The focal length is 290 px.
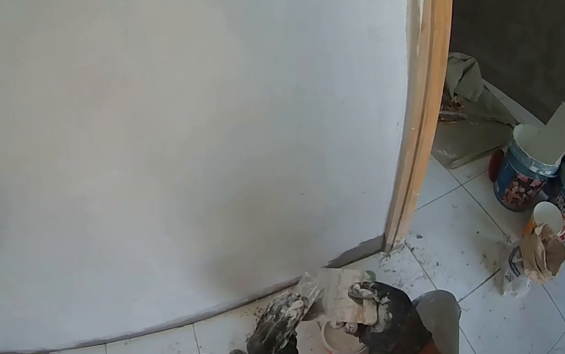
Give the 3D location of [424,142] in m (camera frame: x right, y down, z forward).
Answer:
(0.398, -0.097, 0.733)

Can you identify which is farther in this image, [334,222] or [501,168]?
[501,168]

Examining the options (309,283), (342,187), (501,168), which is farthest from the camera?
(501,168)

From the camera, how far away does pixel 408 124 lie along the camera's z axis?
69.8 cm

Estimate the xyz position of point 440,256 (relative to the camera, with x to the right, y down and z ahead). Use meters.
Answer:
(0.694, 0.347, 1.087)

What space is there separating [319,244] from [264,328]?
2.057 feet

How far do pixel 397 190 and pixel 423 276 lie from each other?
0.452 meters

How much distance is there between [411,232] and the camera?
3.942 ft

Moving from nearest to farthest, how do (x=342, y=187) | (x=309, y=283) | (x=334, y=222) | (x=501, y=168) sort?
(x=309, y=283) → (x=342, y=187) → (x=334, y=222) → (x=501, y=168)

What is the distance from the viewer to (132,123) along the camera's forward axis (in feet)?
1.421

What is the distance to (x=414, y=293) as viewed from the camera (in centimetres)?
99.5

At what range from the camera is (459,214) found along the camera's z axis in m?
1.188

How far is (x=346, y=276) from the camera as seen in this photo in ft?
1.363

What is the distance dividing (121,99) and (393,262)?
1.135 meters

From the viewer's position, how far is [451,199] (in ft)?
4.069

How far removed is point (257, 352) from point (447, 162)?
4.750 feet

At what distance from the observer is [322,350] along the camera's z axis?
3.019 feet

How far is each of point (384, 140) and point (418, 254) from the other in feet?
2.167

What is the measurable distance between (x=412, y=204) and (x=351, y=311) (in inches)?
26.89

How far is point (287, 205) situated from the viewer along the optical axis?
764mm

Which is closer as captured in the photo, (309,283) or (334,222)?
(309,283)

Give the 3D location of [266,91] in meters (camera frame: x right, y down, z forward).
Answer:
(-0.030, -0.159, 0.517)
